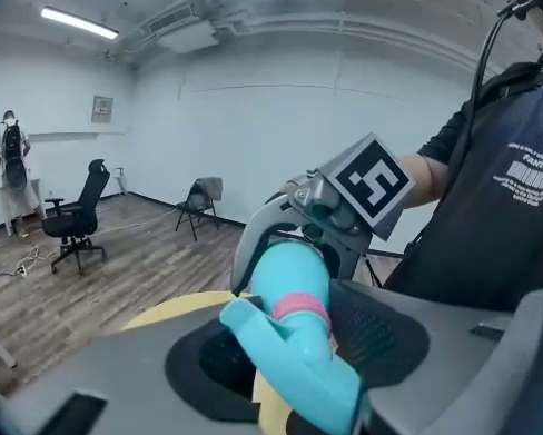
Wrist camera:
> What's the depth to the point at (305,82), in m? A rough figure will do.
Roughly 1.91 metres
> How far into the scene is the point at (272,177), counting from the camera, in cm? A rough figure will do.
Roughly 251 centimetres
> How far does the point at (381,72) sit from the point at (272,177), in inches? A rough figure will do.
Roughly 88 inches
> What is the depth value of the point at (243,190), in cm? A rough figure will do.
Roughly 275 centimetres
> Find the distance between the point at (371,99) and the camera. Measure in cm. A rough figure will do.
Roughly 169 centimetres
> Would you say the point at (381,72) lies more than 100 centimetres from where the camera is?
Yes
